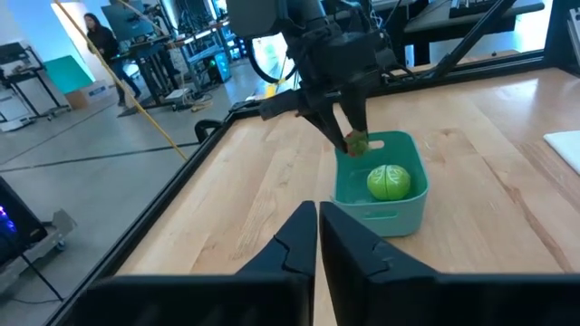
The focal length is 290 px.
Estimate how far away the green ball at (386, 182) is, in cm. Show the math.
True size ~ 5.0 cm
Edge pixels: (367, 182), (410, 182)
Apparent size = 410 - 367 = 43 px
Distance = focal length * true size / apparent size = 290 * 5.0 / 43 = 33.7 cm
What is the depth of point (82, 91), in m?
5.450
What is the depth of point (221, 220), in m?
0.428
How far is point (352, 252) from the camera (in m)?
0.069
